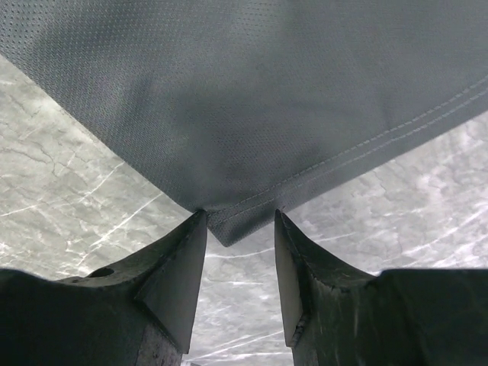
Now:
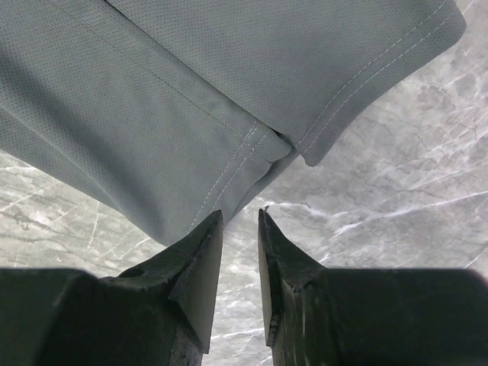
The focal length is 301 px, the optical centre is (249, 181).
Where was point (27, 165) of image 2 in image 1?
out of view
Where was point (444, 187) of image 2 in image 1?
out of view
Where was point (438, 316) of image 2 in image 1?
on the gripper
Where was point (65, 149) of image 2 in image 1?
out of view
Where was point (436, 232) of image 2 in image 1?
out of view
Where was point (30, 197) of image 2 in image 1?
out of view
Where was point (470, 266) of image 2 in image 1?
out of view
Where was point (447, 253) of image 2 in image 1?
out of view
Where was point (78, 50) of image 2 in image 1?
out of view
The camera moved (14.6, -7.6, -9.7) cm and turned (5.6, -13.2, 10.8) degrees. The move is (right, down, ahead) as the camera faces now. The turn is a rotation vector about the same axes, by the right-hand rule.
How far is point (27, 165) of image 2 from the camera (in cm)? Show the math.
Same point in image 1: out of view, so can't triangulate
Depth by eye ≈ 17.6 cm
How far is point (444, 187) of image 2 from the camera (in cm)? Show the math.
Same point in image 1: out of view, so can't triangulate
Depth by eye ≈ 21.3 cm
